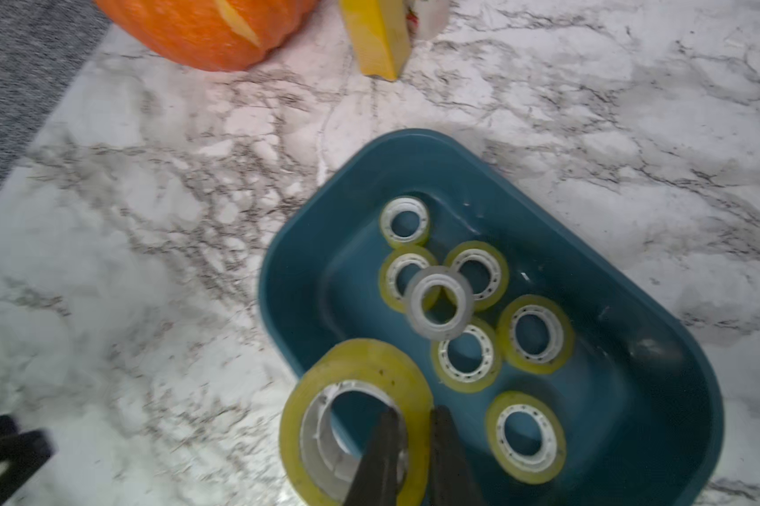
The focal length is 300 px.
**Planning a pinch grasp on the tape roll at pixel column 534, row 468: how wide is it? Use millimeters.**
45 mm or so.

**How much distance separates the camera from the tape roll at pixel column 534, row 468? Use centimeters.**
The tape roll at pixel column 534, row 468 sits about 18.5 cm away.

